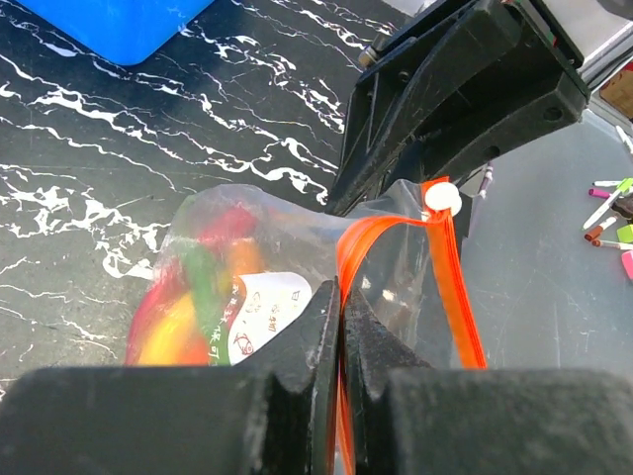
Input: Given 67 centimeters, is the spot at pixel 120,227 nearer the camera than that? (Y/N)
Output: Y
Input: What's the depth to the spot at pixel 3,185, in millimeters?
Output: 362 millimeters
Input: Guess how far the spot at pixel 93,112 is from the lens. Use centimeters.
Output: 41.5 centimeters
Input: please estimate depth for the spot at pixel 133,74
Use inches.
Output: 17.6 inches
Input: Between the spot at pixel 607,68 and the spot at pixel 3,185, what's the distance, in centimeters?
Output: 81.3 centimeters
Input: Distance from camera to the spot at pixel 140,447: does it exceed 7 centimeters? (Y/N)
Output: N
